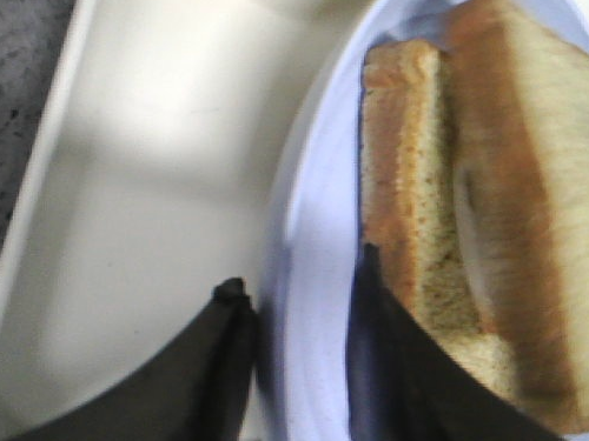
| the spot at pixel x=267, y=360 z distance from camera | 0.133 m. |
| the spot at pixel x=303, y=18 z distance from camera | 0.179 m. |
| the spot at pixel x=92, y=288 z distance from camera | 0.143 m. |
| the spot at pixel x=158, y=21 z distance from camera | 0.149 m. |
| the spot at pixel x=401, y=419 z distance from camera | 0.088 m. |
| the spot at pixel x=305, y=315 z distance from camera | 0.161 m. |
